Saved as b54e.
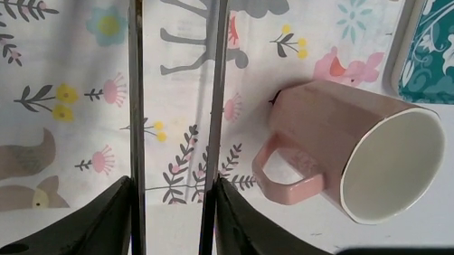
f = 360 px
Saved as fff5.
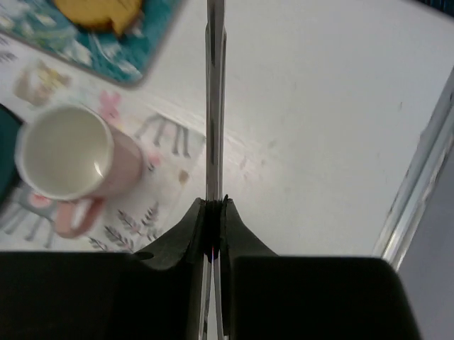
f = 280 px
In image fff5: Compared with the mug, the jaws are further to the right in the image.
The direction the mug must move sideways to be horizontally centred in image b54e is left.
